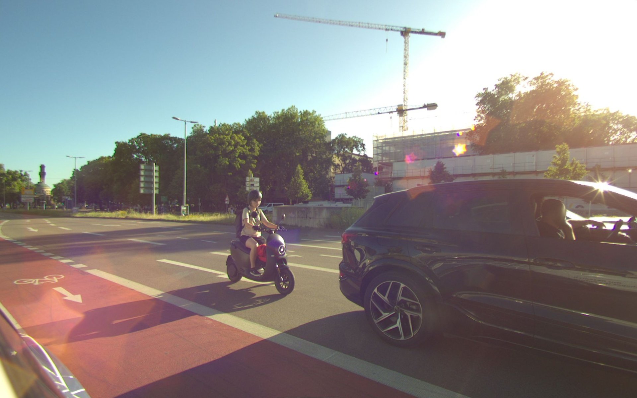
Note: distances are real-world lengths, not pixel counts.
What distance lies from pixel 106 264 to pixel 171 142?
248ft

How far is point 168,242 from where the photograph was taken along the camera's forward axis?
12879 mm

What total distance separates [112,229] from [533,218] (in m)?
22.5

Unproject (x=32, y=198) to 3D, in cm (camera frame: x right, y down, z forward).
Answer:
(-5827, 6, 6859)

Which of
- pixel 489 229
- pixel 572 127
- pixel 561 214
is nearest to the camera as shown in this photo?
pixel 489 229

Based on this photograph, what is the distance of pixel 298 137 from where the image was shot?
258 ft

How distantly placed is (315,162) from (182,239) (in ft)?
217

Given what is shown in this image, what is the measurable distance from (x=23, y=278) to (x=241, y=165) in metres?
63.2

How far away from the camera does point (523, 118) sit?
166ft

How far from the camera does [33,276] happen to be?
7.02 m

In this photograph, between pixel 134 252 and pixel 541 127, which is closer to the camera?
pixel 134 252

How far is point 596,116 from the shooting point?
46588 millimetres

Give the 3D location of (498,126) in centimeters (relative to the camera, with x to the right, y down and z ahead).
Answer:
(3069, -1157, 5492)

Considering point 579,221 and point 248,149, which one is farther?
point 248,149

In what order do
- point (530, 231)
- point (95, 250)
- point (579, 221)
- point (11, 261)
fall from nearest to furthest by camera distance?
point (530, 231)
point (579, 221)
point (11, 261)
point (95, 250)

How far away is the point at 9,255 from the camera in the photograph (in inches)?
396

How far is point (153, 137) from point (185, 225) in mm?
60670

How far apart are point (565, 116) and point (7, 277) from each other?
190 ft

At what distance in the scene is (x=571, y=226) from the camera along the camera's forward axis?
3.27m

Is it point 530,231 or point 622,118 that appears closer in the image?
point 530,231

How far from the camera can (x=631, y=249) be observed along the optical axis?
3363 millimetres

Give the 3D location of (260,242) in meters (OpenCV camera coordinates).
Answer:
(-0.93, 0.77, 5.85)

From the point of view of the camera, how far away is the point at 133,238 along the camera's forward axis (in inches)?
569
